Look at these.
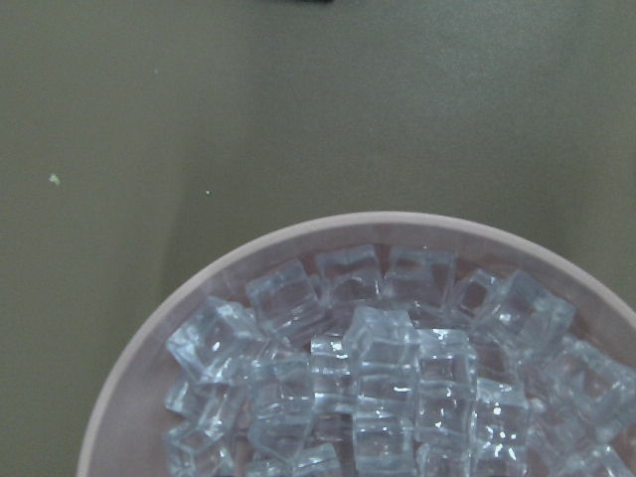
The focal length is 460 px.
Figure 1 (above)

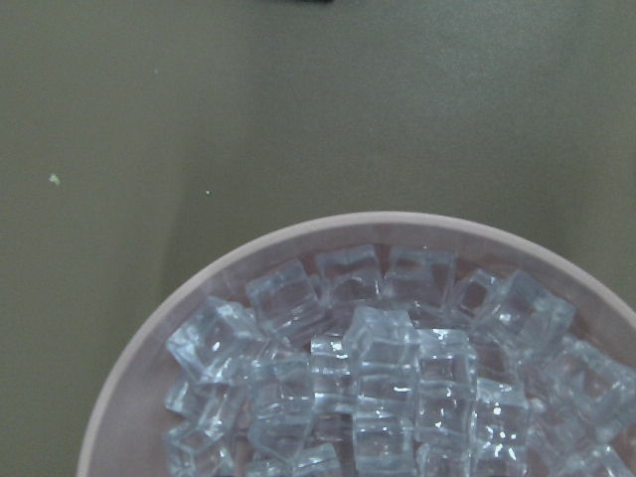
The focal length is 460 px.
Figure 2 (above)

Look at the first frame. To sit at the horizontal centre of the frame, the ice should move right.
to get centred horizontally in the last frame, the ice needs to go right.
